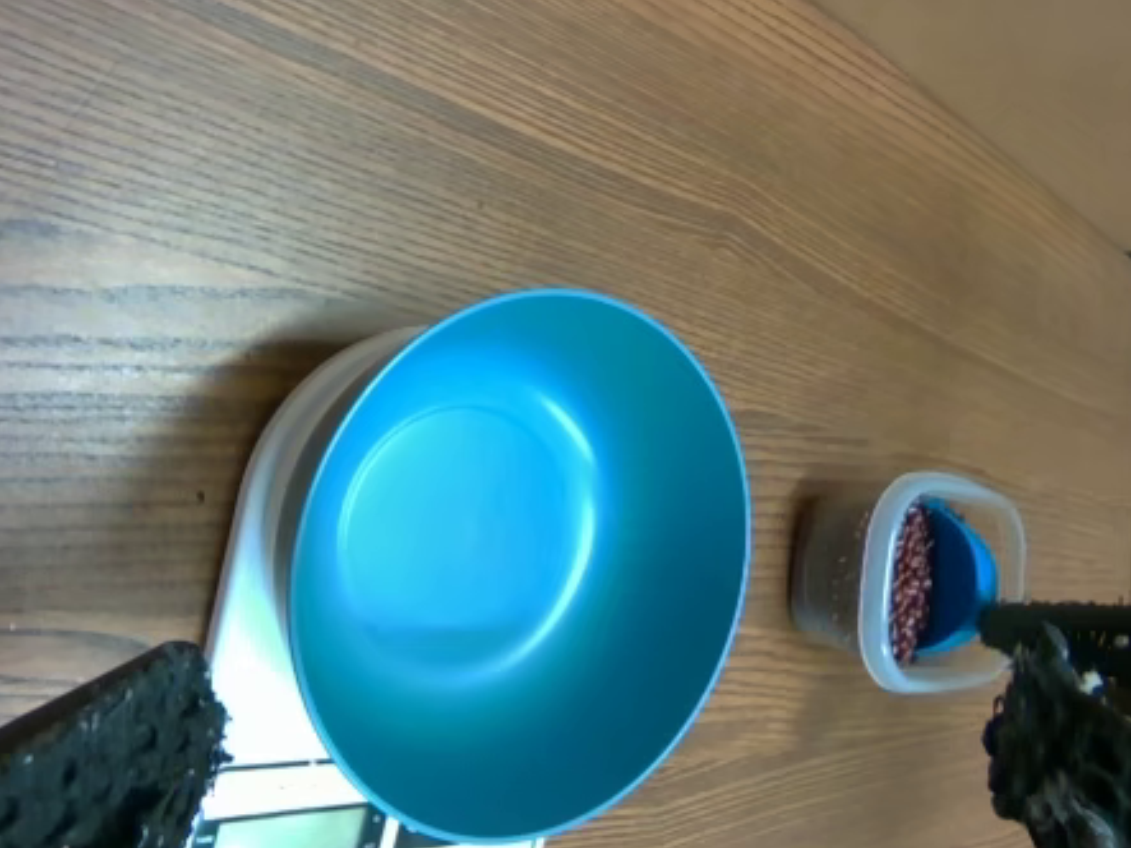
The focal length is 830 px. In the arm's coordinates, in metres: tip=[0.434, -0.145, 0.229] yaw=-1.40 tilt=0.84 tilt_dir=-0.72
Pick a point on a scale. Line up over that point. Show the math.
Scale: pixel (284, 805)
Spot straight below the gripper: (152, 513)
Offset right in the picture ≈ 0.039 m
Offset up in the picture ≈ -0.100 m
Picture right, in the arm's axes = (cos(yaw), sin(yaw)) = (cos(-1.40), sin(-1.40)) = (0.170, -0.985)
Picture up, in the arm's axes = (-sin(yaw), cos(yaw)) = (0.985, 0.170)
Move = offset right * picture right + offset up * picture up = 0.039 * (0.170, -0.985) + (-0.100) * (0.985, 0.170) = (-0.092, -0.055) m
Target = tip + move = (0.434, -0.145) + (-0.092, -0.055) = (0.342, -0.200) m
Length of the move = sqrt((-0.092)^2 + (-0.055)^2) = 0.107 m
Lined up to begin with (within 0.02 m)? 0.107 >= 0.02, so no
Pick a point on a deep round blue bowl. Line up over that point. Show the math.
Deep round blue bowl: pixel (516, 586)
Spot straight below the gripper: (152, 513)
Offset right in the picture ≈ 0.116 m
Offset up in the picture ≈ -0.031 m
Picture right, in the arm's axes = (cos(yaw), sin(yaw)) = (cos(-1.40), sin(-1.40)) = (0.170, -0.985)
Picture up, in the arm's axes = (-sin(yaw), cos(yaw)) = (0.985, 0.170)
Move = offset right * picture right + offset up * picture up = 0.116 * (0.170, -0.985) + (-0.031) * (0.985, 0.170) = (-0.011, -0.120) m
Target = tip + move = (0.434, -0.145) + (-0.011, -0.120) = (0.423, -0.265) m
Length of the move = sqrt((-0.011)^2 + (-0.120)^2) = 0.121 m
Lined up to begin with (within 0.02 m)? 0.121 >= 0.02, so no
